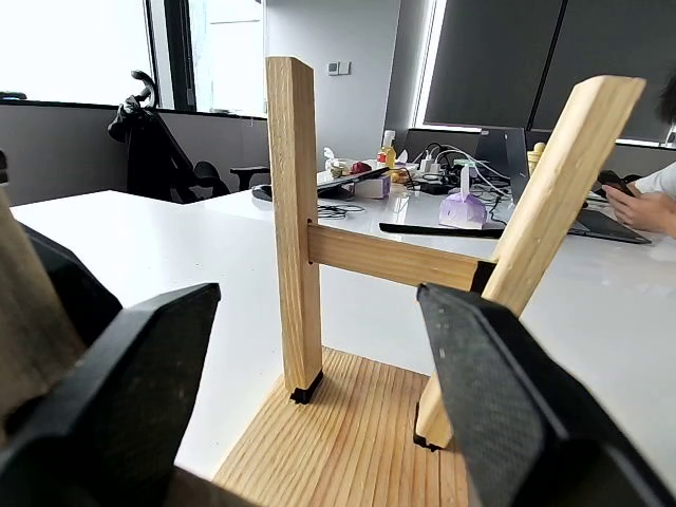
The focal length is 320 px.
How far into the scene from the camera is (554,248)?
0.115 metres

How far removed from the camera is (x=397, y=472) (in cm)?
16.6

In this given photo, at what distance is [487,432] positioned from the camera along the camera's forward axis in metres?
0.064

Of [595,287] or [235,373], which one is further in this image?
[595,287]

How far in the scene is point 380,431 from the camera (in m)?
0.187

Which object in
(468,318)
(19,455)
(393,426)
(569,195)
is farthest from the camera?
(393,426)

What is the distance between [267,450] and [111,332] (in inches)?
5.39

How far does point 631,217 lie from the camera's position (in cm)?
72.6

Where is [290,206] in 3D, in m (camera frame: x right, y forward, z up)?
(-0.019, 0.153, 0.032)

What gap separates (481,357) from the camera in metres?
0.066

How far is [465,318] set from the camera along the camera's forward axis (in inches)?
2.85

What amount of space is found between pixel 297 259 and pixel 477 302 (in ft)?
0.333

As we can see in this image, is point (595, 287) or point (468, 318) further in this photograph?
point (595, 287)

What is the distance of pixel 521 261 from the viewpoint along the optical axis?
0.119 metres

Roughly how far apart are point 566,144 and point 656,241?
2.484 feet

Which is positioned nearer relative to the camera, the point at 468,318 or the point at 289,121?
the point at 468,318

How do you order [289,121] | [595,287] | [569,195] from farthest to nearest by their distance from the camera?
[595,287] > [289,121] > [569,195]

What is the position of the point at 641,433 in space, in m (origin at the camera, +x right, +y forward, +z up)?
(0.215, 0.217, -0.111)

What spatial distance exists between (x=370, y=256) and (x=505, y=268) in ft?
0.183

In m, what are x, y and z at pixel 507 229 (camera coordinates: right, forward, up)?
(0.072, 0.130, 0.017)

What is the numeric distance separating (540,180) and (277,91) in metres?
0.110

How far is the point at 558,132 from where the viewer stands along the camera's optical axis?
0.112 m

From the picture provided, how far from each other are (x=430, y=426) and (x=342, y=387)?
0.063m
